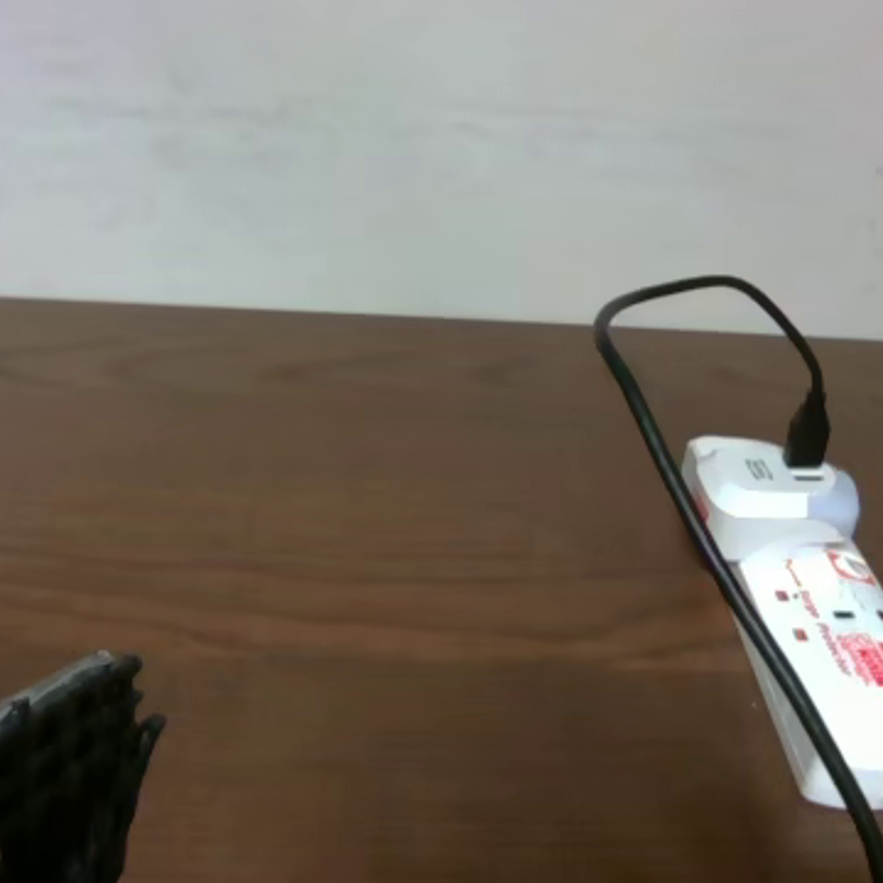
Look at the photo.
required lateral move for the white adapter located at (781, 513): Right
the white adapter located at (781, 513) forward distance from tips along the gripper's axis: 22.9 centimetres
